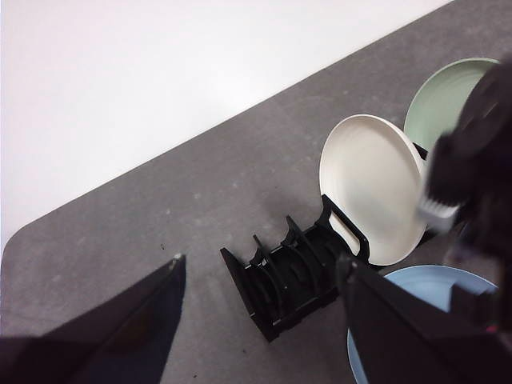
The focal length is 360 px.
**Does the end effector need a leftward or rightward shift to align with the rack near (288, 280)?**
For the rack near (288, 280), it's right.

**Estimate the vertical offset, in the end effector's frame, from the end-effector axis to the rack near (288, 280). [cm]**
A correction of 23.4 cm down.

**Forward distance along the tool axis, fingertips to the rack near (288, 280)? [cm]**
I'd say 33.7 cm.

